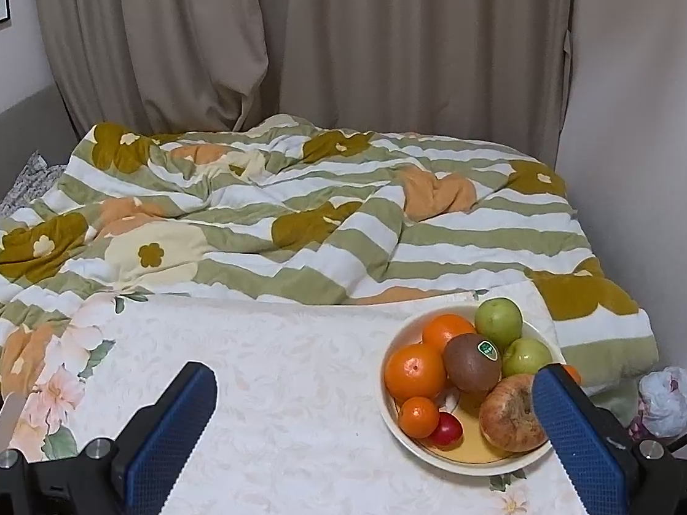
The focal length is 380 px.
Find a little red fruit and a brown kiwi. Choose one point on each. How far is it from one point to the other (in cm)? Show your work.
Little red fruit: at (447, 433), depth ~ 30.7 cm
Brown kiwi: at (471, 361), depth ~ 31.1 cm
Gap in the image plane ~ 6.9 cm
Depth gap = 31.1 - 30.7 = 0.4 cm
Total distance = sqrt(gap in the image plane**2 + depth gap**2) = sqrt(6.9**2 + 0.4**2) = 6.9 cm
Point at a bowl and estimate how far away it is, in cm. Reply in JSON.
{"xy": [474, 458], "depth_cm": 30.6}
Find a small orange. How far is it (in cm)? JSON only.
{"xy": [420, 414], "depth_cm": 30.2}
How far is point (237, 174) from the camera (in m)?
1.075
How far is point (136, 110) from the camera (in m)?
1.288
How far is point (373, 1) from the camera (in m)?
1.114
